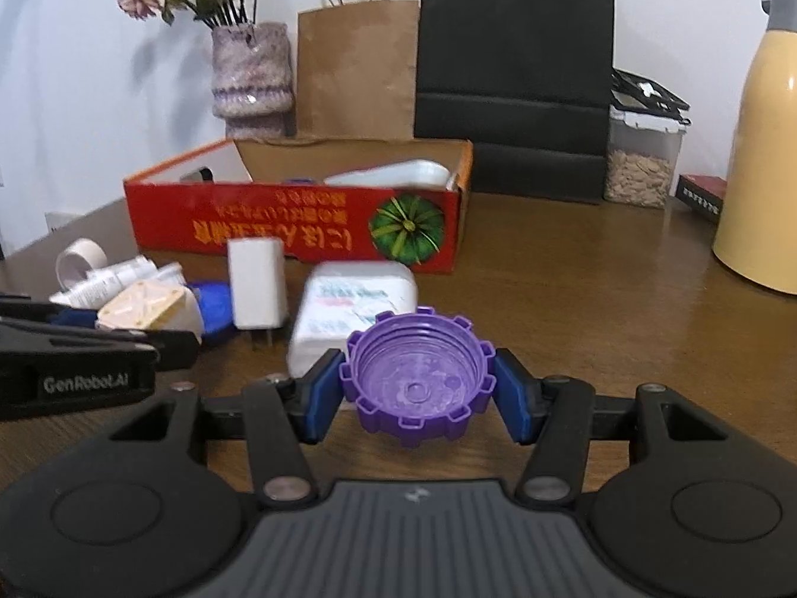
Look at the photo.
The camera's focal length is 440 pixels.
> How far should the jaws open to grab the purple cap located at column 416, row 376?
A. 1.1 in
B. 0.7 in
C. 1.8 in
C.
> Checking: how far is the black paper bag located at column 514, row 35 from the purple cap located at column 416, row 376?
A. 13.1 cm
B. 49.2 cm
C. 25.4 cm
B.
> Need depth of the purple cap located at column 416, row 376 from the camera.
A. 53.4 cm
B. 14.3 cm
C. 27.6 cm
B.
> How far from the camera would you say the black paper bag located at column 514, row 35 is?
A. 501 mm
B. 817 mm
A.
